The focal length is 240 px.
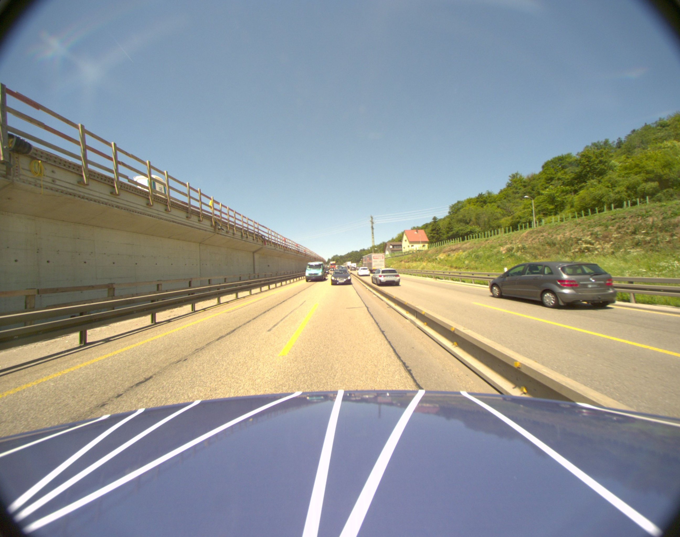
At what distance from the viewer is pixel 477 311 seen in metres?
8.44

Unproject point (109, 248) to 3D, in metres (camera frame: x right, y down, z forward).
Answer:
(-9.69, -0.95, 9.98)

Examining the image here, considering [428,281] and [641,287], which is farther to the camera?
[428,281]

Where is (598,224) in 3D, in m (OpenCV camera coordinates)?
(25.59, -4.69, 23.74)

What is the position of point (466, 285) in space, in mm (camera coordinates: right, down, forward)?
(9518, 1059, 18193)

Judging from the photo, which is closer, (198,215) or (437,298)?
(437,298)

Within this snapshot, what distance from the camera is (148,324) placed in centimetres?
737

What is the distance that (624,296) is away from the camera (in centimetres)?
629

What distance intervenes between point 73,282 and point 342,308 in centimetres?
981

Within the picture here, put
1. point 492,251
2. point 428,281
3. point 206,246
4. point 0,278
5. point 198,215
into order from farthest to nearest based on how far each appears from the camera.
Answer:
point 492,251 > point 428,281 > point 206,246 > point 198,215 > point 0,278

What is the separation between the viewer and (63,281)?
8263 mm

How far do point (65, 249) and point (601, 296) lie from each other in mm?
16890

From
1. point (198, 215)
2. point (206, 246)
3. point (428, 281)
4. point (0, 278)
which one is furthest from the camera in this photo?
point (428, 281)

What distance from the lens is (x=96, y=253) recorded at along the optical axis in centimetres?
948

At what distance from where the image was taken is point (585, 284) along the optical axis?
687cm

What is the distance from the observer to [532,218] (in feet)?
147

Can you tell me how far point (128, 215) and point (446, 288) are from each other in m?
18.0

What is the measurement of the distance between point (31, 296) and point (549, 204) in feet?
204

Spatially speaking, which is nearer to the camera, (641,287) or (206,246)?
(641,287)

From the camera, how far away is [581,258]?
20.7m

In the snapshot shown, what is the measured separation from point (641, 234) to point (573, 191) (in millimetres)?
36870

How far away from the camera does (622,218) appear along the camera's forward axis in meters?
21.8

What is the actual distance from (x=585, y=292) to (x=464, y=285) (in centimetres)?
1119
